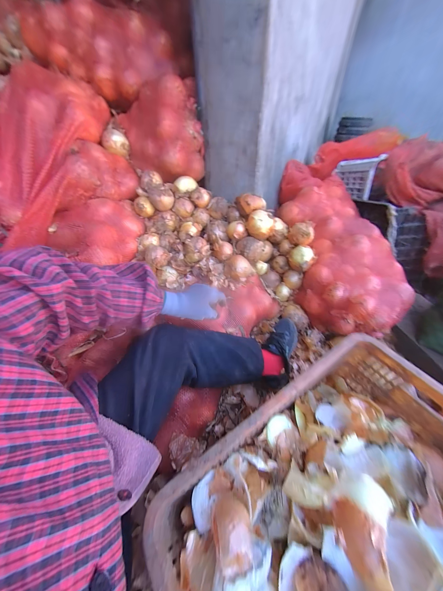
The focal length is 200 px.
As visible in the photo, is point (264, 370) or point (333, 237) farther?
point (333, 237)

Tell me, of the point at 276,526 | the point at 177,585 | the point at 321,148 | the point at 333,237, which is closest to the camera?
the point at 177,585

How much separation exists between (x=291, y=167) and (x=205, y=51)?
25.41 inches

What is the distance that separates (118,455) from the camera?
31.9cm

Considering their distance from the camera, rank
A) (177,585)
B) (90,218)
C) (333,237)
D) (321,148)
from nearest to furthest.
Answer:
(177,585)
(90,218)
(333,237)
(321,148)

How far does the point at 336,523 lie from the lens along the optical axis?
264mm

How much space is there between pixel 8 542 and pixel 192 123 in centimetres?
96.5

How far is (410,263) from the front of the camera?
84.3cm

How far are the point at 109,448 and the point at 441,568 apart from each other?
18.03 inches

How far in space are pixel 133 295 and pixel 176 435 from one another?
1.217 feet

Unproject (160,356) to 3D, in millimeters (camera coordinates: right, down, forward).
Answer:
(-126, 127, 411)

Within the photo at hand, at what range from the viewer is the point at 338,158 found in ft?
3.482

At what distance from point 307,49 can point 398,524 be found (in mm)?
1612

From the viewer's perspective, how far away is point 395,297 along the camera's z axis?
60.4 cm

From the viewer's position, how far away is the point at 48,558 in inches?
5.37

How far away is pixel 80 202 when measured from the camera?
669mm

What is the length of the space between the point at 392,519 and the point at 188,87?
4.078 feet

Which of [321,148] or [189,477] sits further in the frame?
[321,148]

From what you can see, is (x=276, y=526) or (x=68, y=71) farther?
(x=68, y=71)

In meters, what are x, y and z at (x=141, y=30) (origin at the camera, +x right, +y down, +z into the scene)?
(-0.274, -0.906, 0.677)

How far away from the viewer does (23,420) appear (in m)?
0.166

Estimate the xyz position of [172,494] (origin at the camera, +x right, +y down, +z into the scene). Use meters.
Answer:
(-0.072, 0.289, 0.287)

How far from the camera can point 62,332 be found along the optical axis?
0.275 metres
